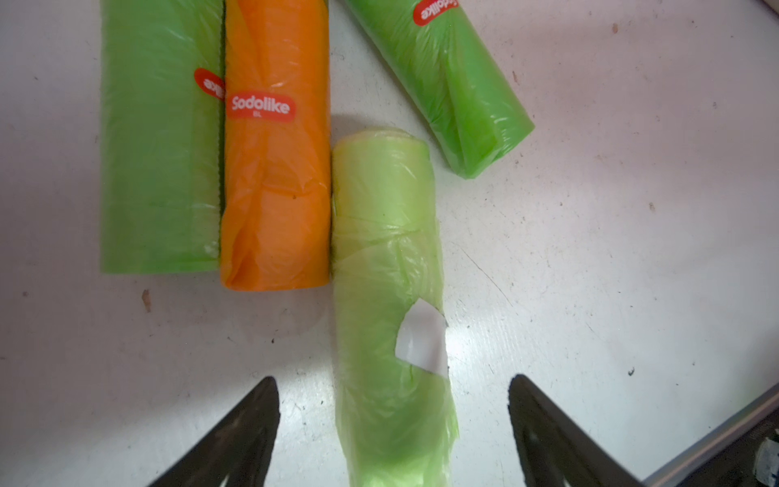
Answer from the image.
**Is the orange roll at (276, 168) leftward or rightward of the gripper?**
left

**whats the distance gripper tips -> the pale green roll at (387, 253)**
around 1.9 inches

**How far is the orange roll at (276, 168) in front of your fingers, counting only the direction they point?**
around 1.7 inches

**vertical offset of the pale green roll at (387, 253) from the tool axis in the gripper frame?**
1.3 inches up

